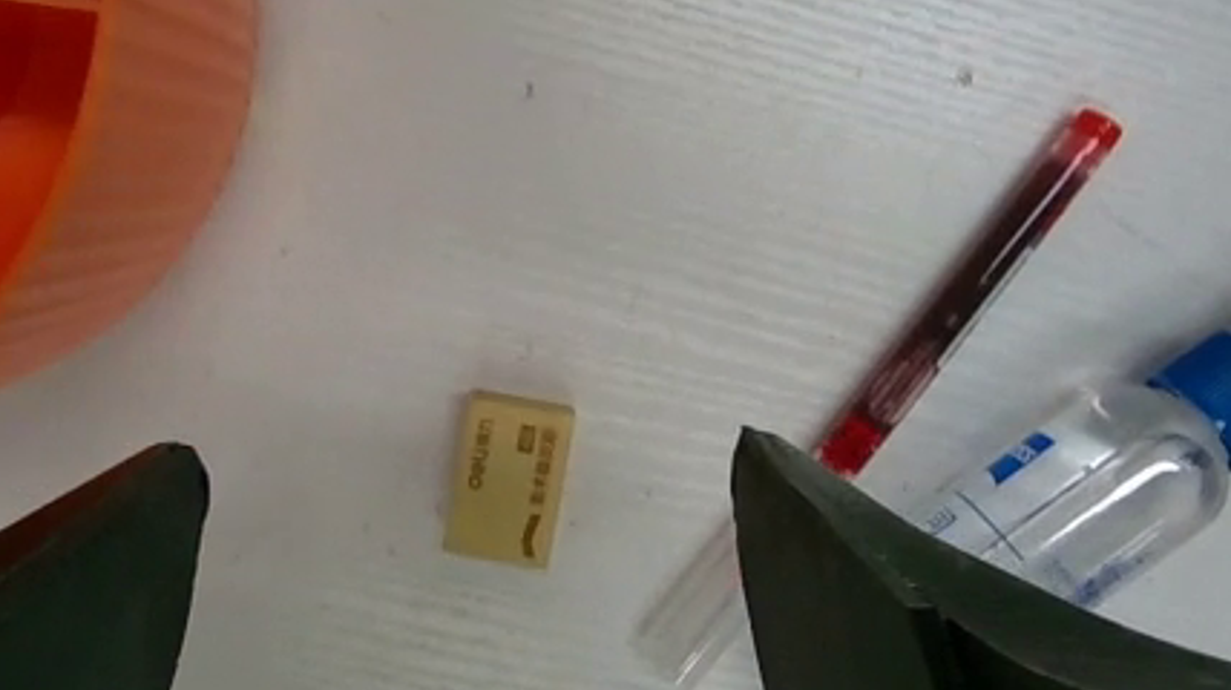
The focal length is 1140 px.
width of the small tan block @ (516, 438)?
0.021 m
Depth of the small tan block @ (516, 438) from the viewer?
0.228 m
